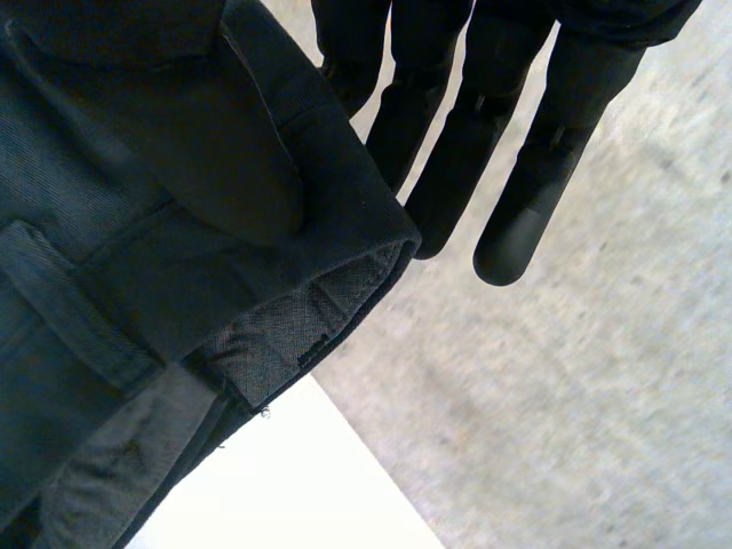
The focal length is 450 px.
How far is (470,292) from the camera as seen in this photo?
634 millimetres

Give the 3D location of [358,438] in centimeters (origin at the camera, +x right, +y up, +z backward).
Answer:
(-0.5, -25.9, -69.3)

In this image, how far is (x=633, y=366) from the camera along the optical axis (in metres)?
0.565

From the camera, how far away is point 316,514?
51.1 centimetres

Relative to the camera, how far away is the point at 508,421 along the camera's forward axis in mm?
619

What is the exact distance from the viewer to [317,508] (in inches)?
20.43

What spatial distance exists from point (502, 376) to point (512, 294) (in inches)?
4.52

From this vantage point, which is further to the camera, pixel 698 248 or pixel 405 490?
pixel 405 490

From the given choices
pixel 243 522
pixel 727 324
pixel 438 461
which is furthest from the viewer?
pixel 438 461

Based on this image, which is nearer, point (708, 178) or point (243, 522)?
point (243, 522)

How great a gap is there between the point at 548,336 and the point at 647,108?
1.023ft

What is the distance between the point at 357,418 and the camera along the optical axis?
0.698 meters

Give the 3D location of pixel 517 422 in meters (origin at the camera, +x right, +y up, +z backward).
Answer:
(0.213, -0.208, -0.615)

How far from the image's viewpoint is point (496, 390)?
2.046 ft

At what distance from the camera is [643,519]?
56.3cm

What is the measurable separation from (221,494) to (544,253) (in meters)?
0.479

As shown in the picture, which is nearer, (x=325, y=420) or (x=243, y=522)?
(x=243, y=522)

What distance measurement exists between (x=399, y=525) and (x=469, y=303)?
0.319m

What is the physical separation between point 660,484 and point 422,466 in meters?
0.303

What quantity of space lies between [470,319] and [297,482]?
30.9cm

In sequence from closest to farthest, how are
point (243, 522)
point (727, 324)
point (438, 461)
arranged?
1. point (243, 522)
2. point (727, 324)
3. point (438, 461)

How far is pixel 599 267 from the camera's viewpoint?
0.576 meters

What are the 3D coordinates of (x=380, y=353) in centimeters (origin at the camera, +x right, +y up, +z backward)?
(2.8, -12.6, -68.3)
